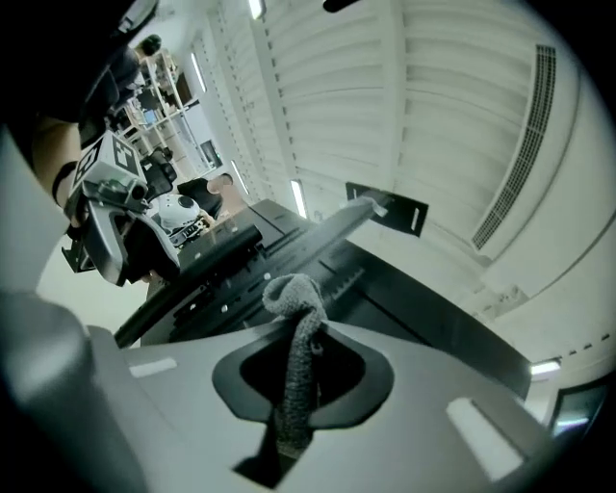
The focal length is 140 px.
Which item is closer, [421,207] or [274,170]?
[421,207]

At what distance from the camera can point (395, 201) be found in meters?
0.342

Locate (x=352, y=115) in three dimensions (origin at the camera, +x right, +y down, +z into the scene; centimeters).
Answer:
(43.9, -132.6, 112.9)

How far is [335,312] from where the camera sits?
262mm

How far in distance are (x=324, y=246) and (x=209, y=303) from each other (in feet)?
0.791

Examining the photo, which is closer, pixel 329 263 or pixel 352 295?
pixel 352 295

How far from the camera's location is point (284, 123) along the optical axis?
6.051 ft

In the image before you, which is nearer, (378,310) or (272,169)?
(378,310)

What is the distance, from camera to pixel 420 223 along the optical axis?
32.1 centimetres

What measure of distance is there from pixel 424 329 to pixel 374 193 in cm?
33.6

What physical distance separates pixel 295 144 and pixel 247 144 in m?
1.780

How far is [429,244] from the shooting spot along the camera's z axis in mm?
1330

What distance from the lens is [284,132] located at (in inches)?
76.36

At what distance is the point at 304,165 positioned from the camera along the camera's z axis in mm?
2226

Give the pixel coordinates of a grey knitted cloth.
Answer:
(294, 386)

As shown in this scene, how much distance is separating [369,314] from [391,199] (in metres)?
0.283

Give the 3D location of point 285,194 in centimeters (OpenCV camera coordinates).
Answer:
(-58.1, -128.0, 343.1)

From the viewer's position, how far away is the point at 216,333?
0.184m
